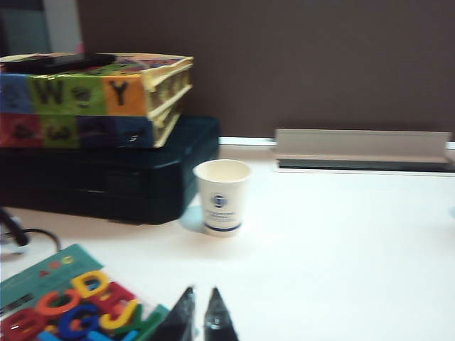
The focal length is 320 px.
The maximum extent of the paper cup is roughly 10.1 cm.
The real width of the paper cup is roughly 5.7 cm.
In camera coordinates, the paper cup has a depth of 39.6 cm.
